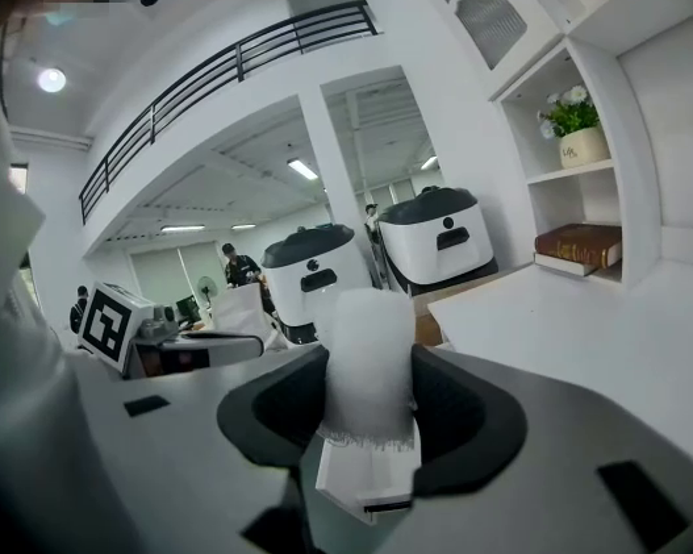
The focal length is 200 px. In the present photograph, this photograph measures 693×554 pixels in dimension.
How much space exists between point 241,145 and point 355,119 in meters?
1.596

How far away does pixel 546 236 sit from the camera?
36.3 centimetres

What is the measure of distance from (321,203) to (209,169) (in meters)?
2.837

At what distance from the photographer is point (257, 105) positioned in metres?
1.421

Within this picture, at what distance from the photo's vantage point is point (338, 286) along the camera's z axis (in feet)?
3.072

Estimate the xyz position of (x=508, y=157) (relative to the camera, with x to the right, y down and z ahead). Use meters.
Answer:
(0.705, -0.519, 0.609)

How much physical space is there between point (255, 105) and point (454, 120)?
174.9 centimetres

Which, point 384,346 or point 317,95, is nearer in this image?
point 384,346

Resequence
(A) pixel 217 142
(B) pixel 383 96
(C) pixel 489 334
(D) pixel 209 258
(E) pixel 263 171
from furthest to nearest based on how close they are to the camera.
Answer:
(D) pixel 209 258 → (E) pixel 263 171 → (B) pixel 383 96 → (A) pixel 217 142 → (C) pixel 489 334

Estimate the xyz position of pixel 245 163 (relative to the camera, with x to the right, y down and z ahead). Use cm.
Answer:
(-169.0, -177.1, 279.4)

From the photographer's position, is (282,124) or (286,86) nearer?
(286,86)

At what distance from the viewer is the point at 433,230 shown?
2.639ft

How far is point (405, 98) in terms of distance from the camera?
2.041 m

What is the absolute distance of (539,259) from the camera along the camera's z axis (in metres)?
0.392

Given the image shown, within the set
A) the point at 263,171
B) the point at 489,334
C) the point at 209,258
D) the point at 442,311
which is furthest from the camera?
the point at 209,258

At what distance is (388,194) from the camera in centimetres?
479.9

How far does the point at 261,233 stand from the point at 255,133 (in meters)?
3.447

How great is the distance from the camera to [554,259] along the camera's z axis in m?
0.337

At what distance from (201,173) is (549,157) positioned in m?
3.763

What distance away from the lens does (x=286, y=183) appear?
13.667 feet

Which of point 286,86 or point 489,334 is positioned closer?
point 489,334

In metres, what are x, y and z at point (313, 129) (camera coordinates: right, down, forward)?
(-0.317, -1.251, 1.449)

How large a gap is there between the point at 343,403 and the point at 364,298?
51 millimetres
